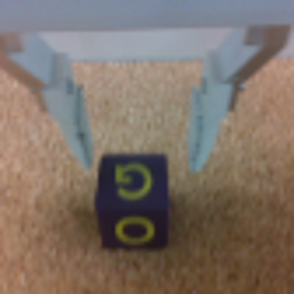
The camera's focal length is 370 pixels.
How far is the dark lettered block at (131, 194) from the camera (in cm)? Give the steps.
Real size ≈ 4.6 cm
Edges: (131, 155), (131, 246)
Size in the image = 246 - 155 = 91 px
Depth = focal length · real size / size in the image = 370 · 4.6 / 91 = 18.7 cm
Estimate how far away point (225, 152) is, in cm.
24.0
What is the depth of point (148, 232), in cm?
18.4
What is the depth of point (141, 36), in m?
0.299
